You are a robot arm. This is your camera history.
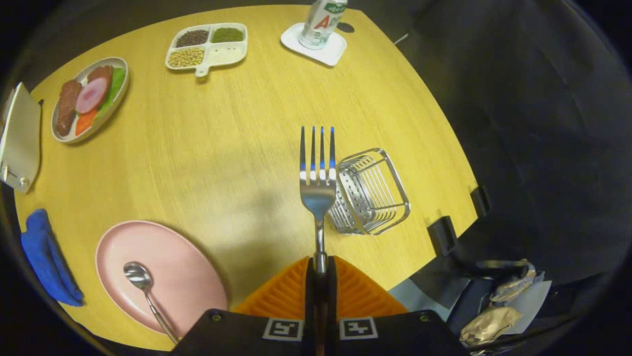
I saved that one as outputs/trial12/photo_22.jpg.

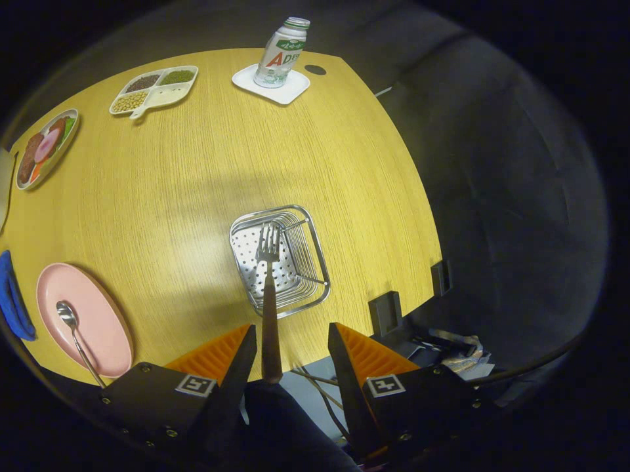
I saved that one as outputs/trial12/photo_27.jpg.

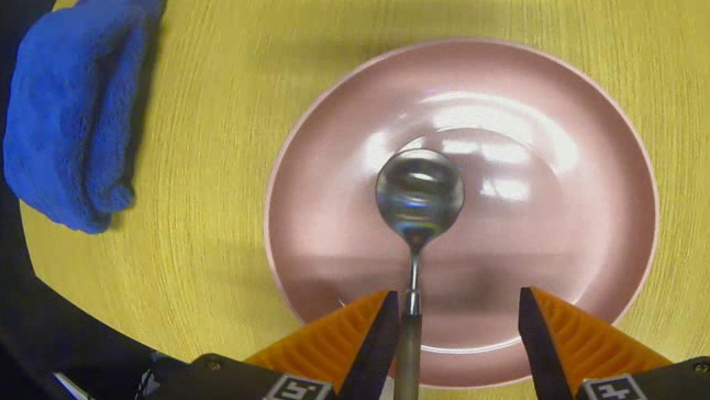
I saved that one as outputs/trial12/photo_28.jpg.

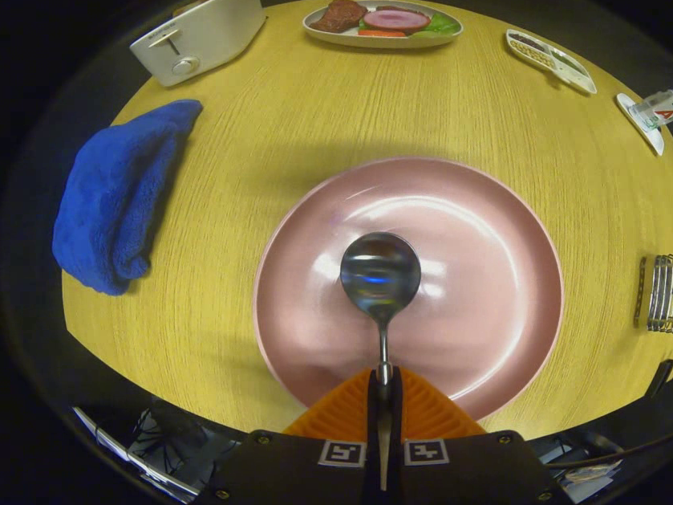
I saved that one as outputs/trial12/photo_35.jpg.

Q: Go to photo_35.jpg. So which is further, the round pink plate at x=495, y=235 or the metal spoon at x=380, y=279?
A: the round pink plate
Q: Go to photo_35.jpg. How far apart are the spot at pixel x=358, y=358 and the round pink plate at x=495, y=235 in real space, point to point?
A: 13.3 cm
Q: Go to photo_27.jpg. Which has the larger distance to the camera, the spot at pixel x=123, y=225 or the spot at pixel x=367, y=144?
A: the spot at pixel x=367, y=144
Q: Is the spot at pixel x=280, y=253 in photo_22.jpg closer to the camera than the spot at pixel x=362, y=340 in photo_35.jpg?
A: nope
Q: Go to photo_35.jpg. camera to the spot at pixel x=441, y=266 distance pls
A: 16.1 cm
